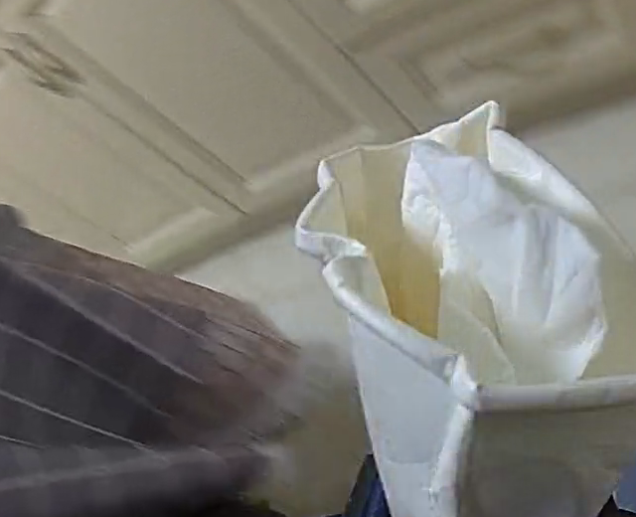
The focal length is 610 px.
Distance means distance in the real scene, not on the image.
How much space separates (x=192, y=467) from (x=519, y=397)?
10.52 inches

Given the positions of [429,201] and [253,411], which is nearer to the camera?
[429,201]

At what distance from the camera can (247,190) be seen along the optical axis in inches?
45.02

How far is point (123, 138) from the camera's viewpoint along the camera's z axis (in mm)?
1041

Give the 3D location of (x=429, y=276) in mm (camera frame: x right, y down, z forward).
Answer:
(15, 3, 84)

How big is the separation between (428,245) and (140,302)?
339 millimetres

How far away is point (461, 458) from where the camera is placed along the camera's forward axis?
0.070 m

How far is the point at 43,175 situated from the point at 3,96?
0.727 ft

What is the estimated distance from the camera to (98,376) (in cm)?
36.7

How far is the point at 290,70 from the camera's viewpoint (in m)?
0.876

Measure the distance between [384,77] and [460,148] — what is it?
810mm

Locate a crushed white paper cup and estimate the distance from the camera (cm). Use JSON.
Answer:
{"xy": [516, 388], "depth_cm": 6.3}

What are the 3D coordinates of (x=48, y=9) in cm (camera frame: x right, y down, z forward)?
(-42.1, -36.6, 80.0)

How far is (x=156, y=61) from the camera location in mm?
883

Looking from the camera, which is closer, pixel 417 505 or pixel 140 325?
pixel 417 505

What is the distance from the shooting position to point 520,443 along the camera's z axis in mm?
68

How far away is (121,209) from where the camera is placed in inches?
48.57

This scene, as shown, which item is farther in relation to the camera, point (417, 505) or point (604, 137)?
point (604, 137)
